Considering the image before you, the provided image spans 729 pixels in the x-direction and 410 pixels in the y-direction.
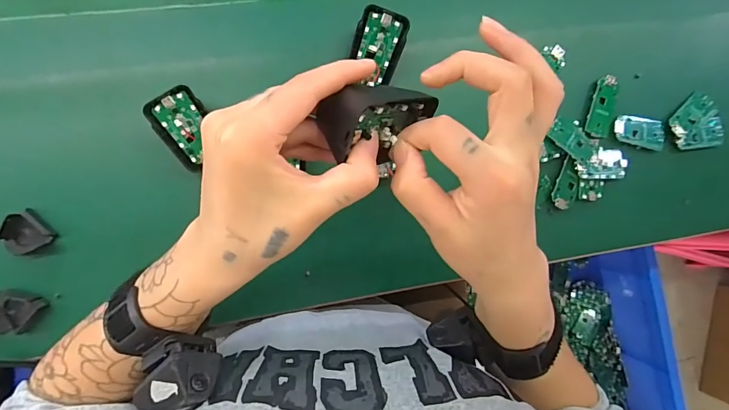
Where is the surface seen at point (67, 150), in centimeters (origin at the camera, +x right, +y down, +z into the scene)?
(-25.9, -4.8, 36.0)

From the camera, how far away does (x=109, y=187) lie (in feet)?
1.245

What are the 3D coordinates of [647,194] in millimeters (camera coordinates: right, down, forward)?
(320, -12, 466)

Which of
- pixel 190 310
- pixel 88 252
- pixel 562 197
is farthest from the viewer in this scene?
pixel 562 197

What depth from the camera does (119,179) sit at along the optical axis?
14.99 inches

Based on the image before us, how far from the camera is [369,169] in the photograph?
215 mm

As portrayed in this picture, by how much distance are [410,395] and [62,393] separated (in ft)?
0.761

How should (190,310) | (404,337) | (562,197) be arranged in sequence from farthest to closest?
(562,197), (404,337), (190,310)

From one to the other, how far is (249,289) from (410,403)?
22.3 cm

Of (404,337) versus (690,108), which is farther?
(690,108)

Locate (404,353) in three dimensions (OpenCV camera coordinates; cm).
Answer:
(2.9, 10.9, 30.4)

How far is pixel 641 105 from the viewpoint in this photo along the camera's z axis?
45.4cm

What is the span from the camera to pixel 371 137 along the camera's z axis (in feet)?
0.737

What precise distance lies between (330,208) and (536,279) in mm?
151

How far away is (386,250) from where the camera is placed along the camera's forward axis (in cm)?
43.2

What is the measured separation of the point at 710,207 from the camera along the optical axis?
48.6cm

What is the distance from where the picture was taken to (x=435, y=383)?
0.865 ft

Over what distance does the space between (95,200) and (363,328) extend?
0.269 m

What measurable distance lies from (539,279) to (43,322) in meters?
0.424

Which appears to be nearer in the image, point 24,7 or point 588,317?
point 24,7

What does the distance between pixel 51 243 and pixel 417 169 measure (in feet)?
1.137

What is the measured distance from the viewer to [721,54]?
1.574ft
